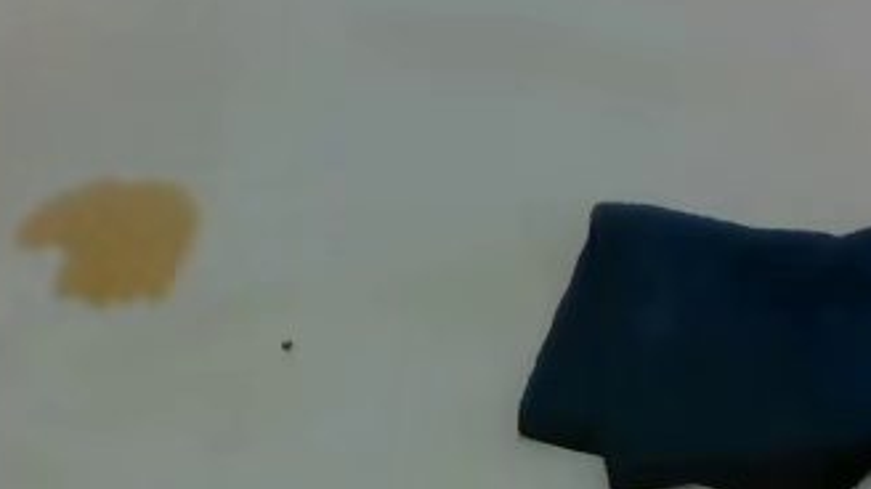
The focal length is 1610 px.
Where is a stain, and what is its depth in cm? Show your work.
Location: (123, 237)
Opposite edges: (19, 241), (192, 241)
Apparent size = 192 - 19 = 173 px
True size ~ 6.8 cm
Distance from the camera = focal length * true size / apparent size = 1610 * 6.8 / 173 = 63.3 cm
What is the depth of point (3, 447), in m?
0.578
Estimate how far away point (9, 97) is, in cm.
66.7
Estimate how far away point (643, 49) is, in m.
0.637
